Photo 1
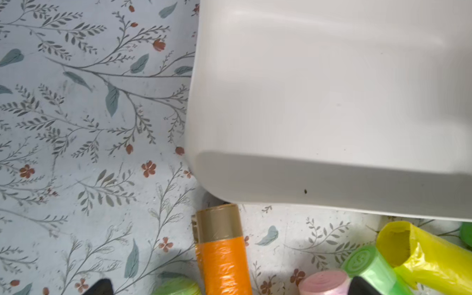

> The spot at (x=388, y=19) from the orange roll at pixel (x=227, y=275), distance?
361 millimetres
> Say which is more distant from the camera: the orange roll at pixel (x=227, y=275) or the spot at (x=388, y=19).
the spot at (x=388, y=19)
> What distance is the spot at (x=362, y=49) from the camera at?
330 millimetres
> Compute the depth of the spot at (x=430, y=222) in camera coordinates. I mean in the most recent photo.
284 millimetres
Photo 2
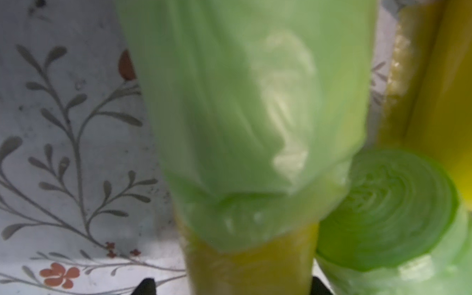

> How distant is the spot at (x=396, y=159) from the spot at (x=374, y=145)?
17 millimetres
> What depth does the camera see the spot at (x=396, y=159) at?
83 millimetres
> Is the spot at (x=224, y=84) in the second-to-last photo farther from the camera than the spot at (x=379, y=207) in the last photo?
yes
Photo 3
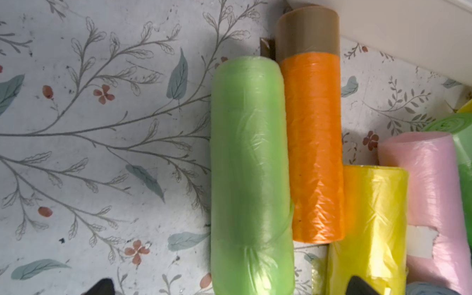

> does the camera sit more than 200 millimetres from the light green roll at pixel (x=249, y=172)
no
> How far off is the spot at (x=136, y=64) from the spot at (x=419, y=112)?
254 millimetres
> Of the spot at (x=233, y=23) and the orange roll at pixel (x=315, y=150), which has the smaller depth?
the orange roll at pixel (x=315, y=150)
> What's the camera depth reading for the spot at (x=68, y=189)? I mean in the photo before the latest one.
86 millimetres
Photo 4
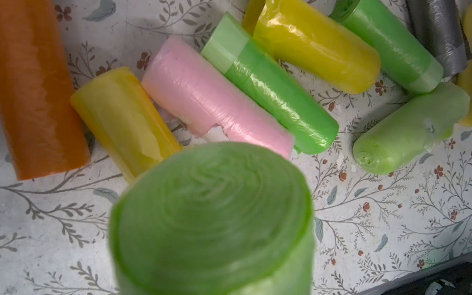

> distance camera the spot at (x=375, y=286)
323 millimetres
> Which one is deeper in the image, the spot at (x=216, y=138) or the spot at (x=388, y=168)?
the spot at (x=388, y=168)
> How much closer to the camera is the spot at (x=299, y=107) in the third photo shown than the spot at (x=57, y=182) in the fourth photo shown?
26 millimetres
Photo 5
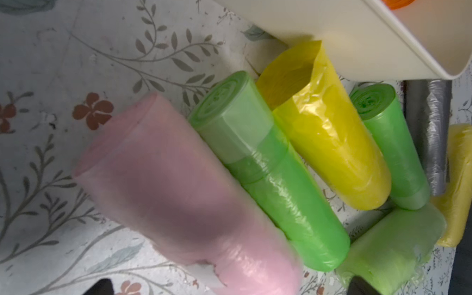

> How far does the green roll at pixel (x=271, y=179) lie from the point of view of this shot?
130 millimetres
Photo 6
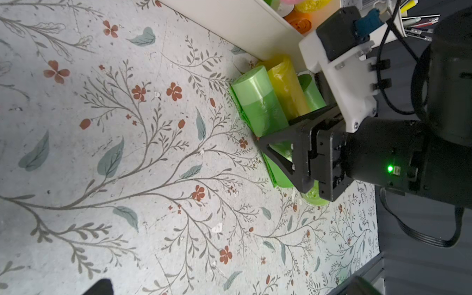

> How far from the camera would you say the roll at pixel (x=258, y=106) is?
268 millimetres
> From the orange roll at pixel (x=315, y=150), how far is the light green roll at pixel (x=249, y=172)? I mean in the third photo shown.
49 millimetres
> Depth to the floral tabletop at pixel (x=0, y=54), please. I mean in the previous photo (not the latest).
93 millimetres
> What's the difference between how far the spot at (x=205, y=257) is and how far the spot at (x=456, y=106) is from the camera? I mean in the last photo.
101 millimetres
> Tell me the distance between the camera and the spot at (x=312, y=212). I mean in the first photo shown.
271 millimetres
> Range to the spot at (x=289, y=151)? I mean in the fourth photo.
208 millimetres
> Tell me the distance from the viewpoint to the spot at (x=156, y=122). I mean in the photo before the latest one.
88 millimetres
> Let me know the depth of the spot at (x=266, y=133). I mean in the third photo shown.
140 millimetres
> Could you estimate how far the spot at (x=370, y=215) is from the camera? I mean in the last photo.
626 millimetres
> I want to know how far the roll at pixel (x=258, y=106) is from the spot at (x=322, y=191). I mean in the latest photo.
110 millimetres
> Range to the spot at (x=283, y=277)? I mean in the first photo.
249 millimetres
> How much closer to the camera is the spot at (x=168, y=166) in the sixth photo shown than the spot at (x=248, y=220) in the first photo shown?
47 millimetres
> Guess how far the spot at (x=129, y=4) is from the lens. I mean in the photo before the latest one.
119 millimetres
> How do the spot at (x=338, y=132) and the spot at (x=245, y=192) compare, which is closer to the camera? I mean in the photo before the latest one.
the spot at (x=245, y=192)
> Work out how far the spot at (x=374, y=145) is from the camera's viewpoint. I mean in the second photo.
100 millimetres
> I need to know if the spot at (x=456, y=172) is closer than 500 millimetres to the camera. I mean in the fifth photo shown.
yes
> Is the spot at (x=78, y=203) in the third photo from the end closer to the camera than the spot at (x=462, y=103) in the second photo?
no
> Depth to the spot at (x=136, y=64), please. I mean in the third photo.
164 millimetres
